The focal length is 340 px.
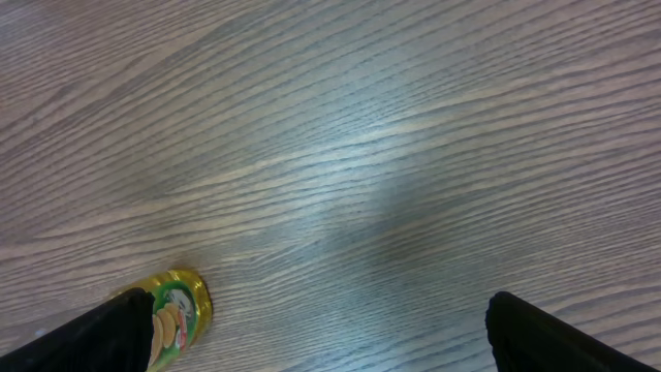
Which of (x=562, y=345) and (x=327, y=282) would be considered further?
(x=327, y=282)

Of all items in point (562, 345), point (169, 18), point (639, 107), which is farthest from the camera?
point (169, 18)

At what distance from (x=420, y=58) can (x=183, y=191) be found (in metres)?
0.219

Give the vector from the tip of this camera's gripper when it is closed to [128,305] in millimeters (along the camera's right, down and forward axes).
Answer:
(-50, -4, -11)

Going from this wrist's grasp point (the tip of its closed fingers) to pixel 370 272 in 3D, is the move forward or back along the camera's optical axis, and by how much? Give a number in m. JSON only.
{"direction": "forward", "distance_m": 0.167}

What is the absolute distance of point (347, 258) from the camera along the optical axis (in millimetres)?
264

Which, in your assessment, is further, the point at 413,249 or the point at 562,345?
the point at 413,249

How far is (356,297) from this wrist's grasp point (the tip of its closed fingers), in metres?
0.178

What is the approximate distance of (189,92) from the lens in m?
0.280

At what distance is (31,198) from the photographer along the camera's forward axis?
30.2 cm

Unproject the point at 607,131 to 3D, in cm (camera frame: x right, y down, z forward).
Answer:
(19.9, -3.8, 23.6)

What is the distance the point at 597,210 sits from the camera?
23.8 cm

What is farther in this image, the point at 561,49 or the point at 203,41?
the point at 203,41

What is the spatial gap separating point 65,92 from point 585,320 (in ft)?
1.512

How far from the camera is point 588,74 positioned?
237mm

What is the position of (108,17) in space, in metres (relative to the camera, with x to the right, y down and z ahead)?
(-0.190, -0.146, 0.289)

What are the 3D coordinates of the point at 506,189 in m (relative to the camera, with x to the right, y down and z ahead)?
(0.132, 0.004, 0.246)

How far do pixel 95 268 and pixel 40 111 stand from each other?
0.150 meters

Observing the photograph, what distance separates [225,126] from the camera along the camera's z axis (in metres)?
0.276

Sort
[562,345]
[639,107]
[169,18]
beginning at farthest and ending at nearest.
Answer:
[169,18] → [639,107] → [562,345]

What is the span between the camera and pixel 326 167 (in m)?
0.265

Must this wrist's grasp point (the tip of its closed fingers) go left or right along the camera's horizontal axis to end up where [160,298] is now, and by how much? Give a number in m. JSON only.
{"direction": "left", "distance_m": 0.120}

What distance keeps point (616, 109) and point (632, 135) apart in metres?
0.022

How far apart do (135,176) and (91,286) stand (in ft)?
0.355

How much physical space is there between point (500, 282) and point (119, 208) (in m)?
0.318

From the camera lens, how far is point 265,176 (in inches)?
10.70

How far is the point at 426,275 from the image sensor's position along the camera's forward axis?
0.838 feet
